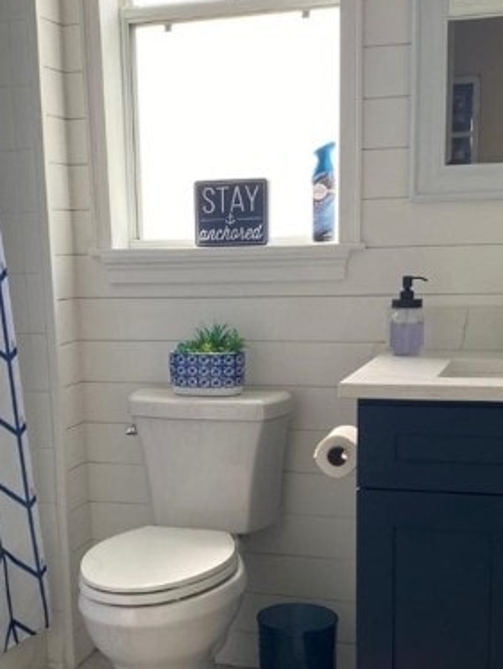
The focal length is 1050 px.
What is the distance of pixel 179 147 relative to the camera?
2.97 metres

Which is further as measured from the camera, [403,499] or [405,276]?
[405,276]

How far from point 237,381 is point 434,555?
77cm

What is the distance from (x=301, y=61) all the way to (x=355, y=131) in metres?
0.30

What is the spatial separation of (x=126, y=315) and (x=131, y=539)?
2.26 ft

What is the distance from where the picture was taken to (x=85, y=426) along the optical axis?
297cm

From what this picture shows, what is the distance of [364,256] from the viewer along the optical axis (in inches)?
106

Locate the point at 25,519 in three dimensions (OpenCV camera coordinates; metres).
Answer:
(-0.58, 0.48, 2.64)

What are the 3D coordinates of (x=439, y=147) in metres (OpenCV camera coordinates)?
(0.45, -0.44, 2.61)

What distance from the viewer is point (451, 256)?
2.63 m

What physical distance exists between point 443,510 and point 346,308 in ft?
2.48

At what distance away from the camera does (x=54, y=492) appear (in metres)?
2.82

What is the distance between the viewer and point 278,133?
2.87m

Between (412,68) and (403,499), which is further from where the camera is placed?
(412,68)

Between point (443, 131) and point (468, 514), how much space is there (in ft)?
3.21

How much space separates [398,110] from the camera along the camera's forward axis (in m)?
2.65

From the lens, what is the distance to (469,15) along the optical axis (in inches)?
101

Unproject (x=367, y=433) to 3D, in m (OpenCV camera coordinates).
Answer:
(0.24, 0.20, 2.14)

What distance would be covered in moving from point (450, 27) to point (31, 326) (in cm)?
128

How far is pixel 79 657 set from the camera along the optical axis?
2.89m
